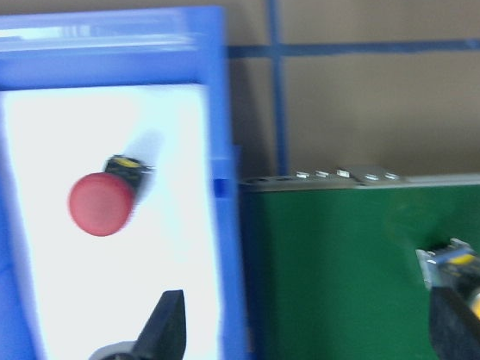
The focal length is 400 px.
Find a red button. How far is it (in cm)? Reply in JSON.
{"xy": [101, 196], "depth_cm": 23.3}
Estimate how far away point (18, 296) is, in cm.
31.6
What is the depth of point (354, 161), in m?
0.347
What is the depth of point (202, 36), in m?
0.260
